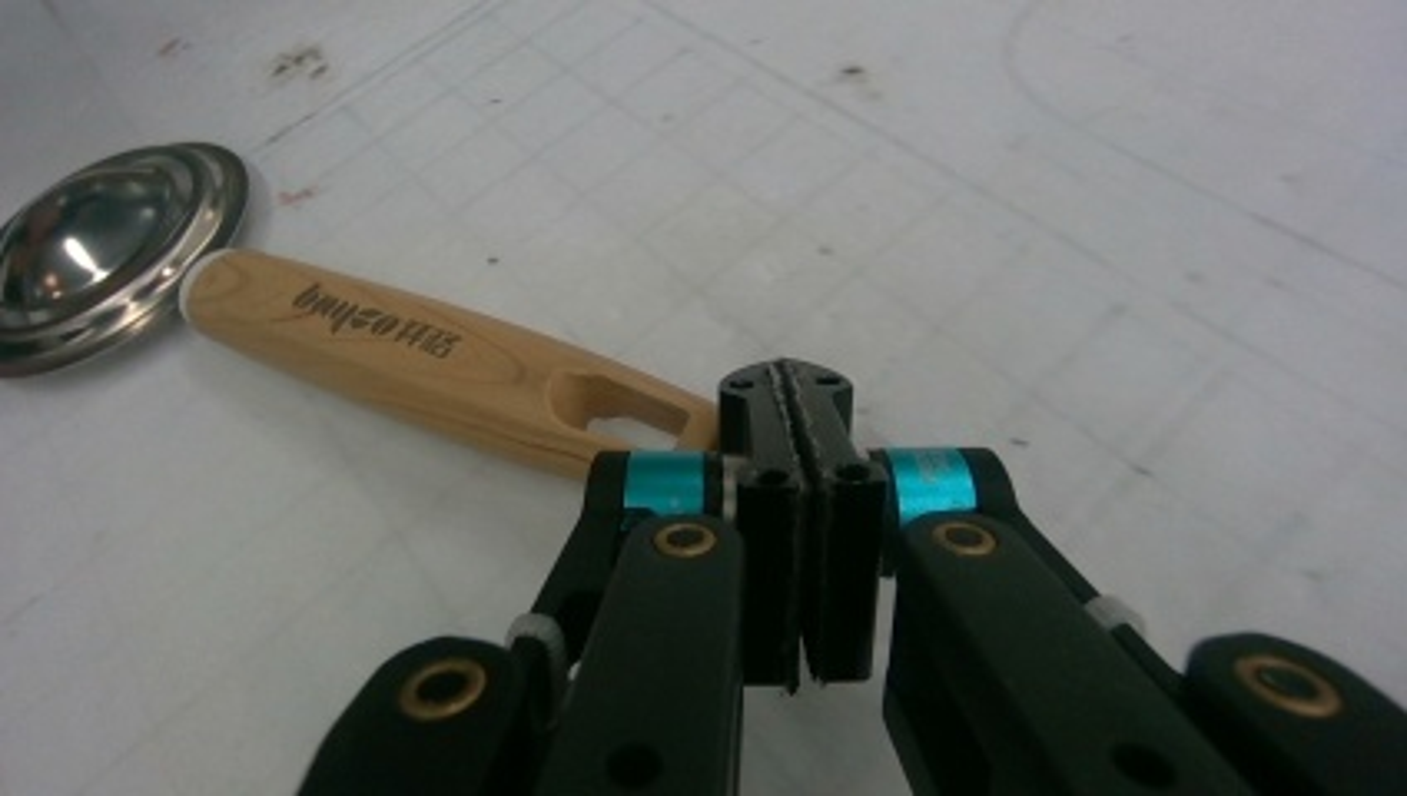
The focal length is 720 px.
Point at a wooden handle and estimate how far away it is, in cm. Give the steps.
Location: (423, 356)
Edges: (427, 427), (467, 314)
Size in the image = sqrt((467 - 427)^2 + (427 - 314)^2) = 120 px
Physical size: about 2.1 cm
Distance = focal length * physical size / size in the image = 720 * 2.1 / 120 = 12.6 cm
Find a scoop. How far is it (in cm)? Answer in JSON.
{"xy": [104, 250], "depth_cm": 16.4}
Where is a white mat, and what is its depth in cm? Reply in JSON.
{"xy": [1030, 263], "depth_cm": 13.2}
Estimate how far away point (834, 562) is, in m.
0.08
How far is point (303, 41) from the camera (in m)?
0.21
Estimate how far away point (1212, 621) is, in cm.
10.0
